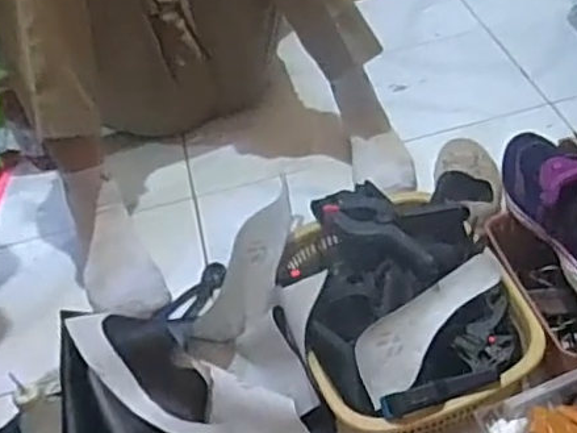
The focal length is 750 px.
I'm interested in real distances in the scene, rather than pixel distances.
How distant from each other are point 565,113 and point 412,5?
1.627 feet

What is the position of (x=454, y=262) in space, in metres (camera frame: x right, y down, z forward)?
(0.190, 0.052, 0.840)

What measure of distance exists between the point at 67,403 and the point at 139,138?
24.41 inches

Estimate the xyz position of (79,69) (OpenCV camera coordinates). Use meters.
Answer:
(-0.249, -0.177, 1.030)

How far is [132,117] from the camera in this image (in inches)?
51.62

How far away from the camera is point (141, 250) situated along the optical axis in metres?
1.08

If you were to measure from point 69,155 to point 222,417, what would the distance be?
0.41m

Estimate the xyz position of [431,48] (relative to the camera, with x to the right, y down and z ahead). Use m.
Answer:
(0.269, -0.309, 1.401)

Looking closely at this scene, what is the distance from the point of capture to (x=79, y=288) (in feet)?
3.62

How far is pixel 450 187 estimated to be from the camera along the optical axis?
1.02m

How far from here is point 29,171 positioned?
4.425 feet

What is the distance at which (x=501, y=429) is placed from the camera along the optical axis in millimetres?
670

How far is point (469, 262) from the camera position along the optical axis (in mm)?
830

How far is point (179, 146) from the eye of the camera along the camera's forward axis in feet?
4.39

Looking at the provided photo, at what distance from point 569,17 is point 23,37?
923 mm

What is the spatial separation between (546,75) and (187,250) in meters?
0.66

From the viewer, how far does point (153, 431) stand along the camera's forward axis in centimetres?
81.1
